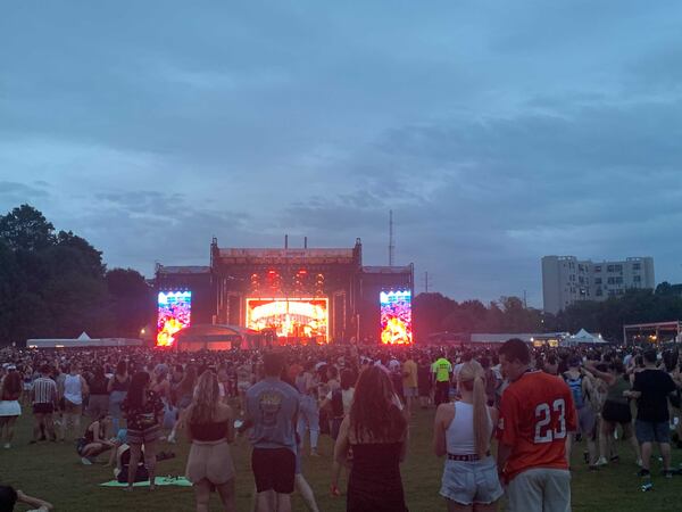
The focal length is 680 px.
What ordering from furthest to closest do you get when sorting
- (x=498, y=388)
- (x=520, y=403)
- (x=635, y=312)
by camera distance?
(x=635, y=312), (x=498, y=388), (x=520, y=403)

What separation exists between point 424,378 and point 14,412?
10943 mm

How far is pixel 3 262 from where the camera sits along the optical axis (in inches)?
2016

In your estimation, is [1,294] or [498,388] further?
[1,294]

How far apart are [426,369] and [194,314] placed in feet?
103

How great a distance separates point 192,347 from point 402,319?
14.4 m

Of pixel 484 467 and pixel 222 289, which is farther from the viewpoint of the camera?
pixel 222 289

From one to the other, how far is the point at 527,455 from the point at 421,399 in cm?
1587

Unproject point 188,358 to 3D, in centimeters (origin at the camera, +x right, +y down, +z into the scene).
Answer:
(-544, 366, 2423)

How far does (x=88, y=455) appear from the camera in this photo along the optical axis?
34.1 feet

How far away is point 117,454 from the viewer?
9.68 metres

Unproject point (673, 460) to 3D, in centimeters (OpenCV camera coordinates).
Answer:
(484, 297, 991)

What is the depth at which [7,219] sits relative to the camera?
7275cm

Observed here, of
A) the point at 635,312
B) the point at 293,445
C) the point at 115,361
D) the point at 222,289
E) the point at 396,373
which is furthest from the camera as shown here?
the point at 635,312

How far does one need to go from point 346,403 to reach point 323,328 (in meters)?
45.3

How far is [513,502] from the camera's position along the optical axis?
4.10 metres

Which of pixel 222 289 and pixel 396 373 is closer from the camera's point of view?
pixel 396 373

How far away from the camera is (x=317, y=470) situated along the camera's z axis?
383 inches

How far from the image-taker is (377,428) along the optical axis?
12.7ft

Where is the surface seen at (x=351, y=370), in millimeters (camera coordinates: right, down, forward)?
(161, 1703, 10156)

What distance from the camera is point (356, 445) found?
3871mm

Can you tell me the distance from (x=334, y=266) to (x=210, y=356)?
76.9 feet

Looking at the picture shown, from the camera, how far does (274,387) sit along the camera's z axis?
5.22 m
